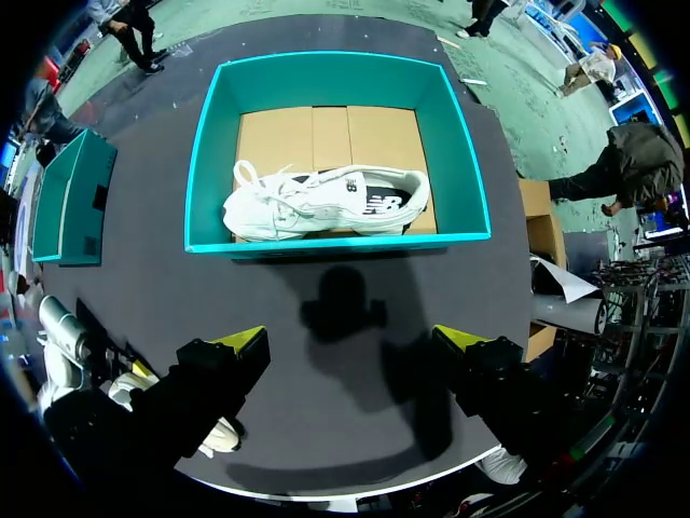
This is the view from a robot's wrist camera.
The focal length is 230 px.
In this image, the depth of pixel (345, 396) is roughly 34.4 centimeters.
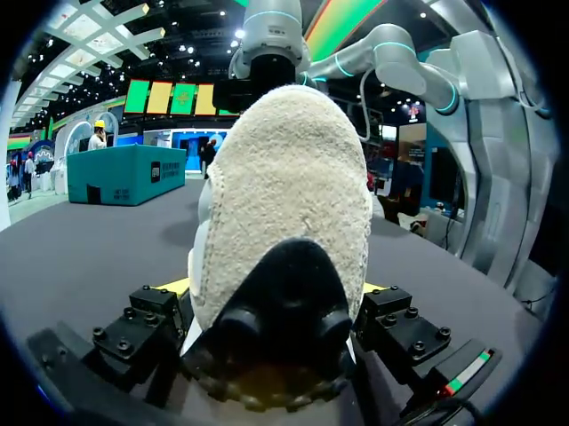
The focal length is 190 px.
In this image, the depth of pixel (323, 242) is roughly 6.2 centimeters.
